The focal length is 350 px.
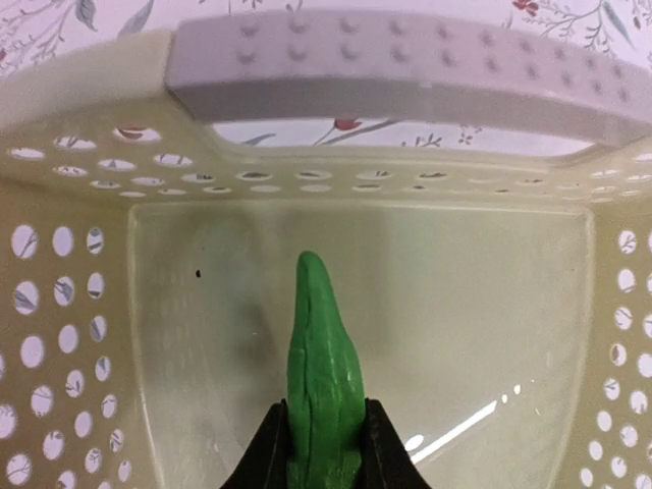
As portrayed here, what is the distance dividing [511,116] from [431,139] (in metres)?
0.080

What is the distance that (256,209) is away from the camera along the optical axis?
0.389 feet

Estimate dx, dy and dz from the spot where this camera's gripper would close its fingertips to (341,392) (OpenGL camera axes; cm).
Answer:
(0.4, 1.5, 1.6)

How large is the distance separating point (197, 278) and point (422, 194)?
0.083m

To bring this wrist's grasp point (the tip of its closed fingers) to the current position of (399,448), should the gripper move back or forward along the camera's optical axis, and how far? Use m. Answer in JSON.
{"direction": "back", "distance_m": 0.027}

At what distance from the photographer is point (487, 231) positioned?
0.386ft

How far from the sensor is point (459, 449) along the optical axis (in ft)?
0.389

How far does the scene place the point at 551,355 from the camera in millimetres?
118

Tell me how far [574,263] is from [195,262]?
0.489 feet

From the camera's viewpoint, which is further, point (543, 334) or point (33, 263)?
point (543, 334)

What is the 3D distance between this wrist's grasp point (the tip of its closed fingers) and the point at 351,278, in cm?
4.7

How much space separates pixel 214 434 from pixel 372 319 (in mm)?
79

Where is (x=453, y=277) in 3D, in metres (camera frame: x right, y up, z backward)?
(0.047, -0.014, -0.118)

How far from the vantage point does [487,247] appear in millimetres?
118

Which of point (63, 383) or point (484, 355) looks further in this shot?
point (484, 355)

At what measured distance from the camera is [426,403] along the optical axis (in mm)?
119

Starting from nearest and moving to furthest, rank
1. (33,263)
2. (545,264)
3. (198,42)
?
(198,42)
(33,263)
(545,264)

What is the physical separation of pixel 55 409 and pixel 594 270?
0.646 ft

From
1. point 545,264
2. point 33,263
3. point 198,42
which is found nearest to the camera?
point 198,42

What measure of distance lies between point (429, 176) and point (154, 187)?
77 mm

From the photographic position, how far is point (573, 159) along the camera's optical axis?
0.208 ft

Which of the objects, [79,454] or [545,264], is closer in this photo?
[79,454]

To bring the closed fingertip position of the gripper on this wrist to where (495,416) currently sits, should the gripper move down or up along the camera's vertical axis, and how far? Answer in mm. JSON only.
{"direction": "down", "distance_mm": 21}

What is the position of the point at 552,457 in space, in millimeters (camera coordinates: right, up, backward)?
(110, -104, -118)

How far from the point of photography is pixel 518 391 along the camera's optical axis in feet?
0.387

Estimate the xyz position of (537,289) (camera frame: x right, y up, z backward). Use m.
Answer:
(0.084, -0.020, -0.118)

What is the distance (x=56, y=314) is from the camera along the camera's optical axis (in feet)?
0.241
